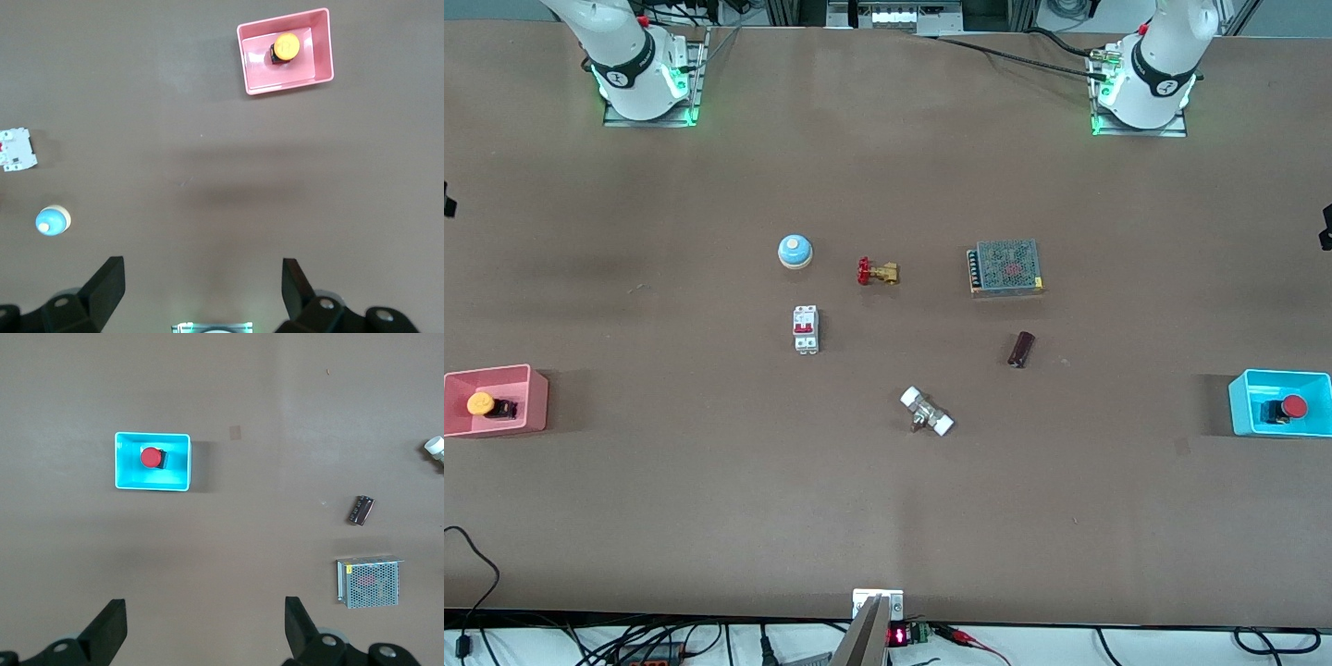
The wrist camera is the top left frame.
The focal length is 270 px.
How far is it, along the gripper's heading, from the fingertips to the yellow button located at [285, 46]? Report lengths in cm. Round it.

28 cm

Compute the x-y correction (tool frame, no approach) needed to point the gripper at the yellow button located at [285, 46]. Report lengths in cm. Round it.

Right: 11 cm, up: 22 cm

